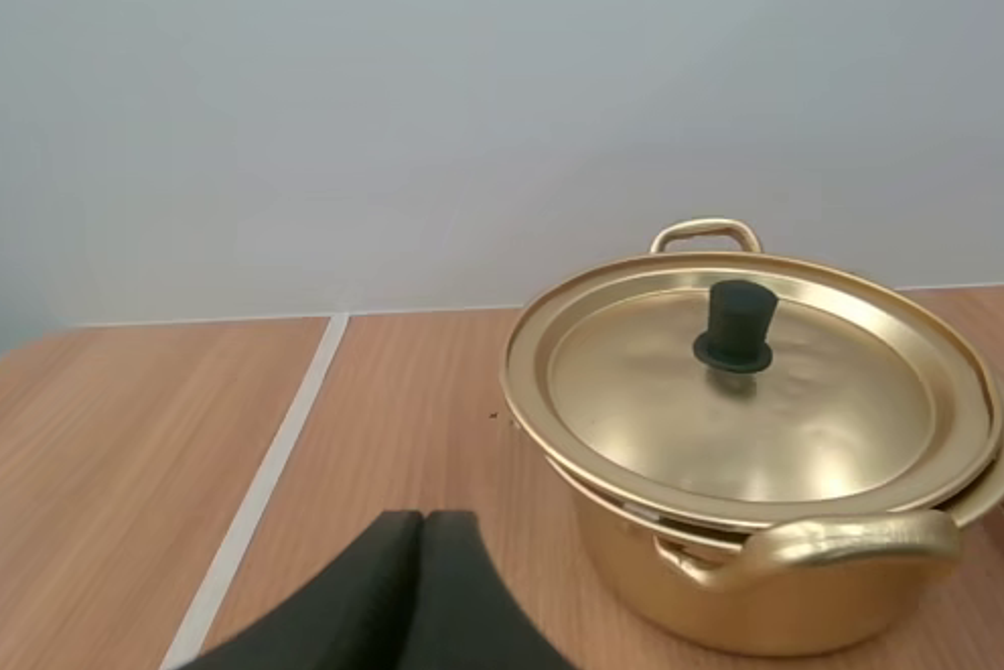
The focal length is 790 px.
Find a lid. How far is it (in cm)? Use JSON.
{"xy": [743, 390], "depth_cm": 26.2}
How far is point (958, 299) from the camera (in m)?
0.462
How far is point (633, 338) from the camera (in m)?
0.299
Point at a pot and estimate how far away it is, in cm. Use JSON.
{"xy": [777, 476], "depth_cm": 23.6}
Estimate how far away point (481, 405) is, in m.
0.404
